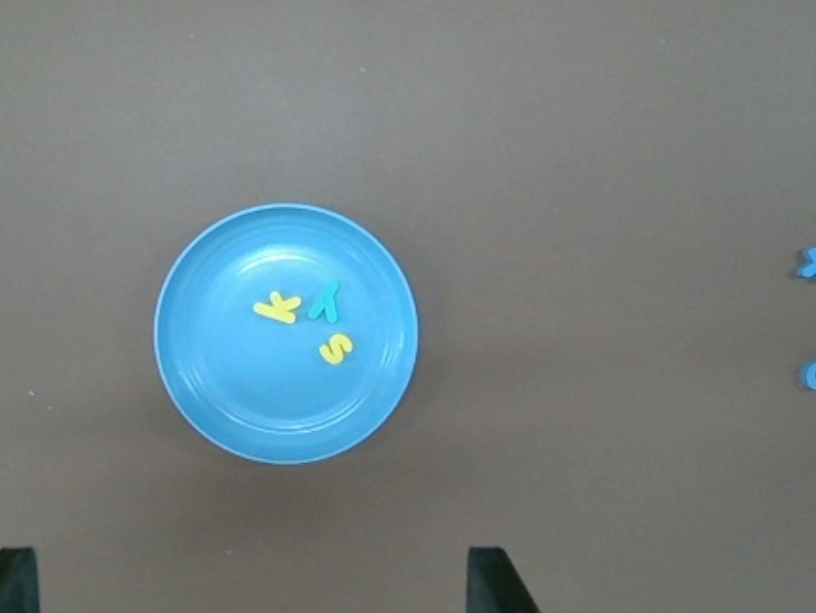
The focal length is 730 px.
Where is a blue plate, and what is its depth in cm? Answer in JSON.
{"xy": [284, 382], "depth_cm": 56.5}
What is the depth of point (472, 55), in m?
0.553
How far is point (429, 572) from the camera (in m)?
0.588
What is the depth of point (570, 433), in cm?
57.9
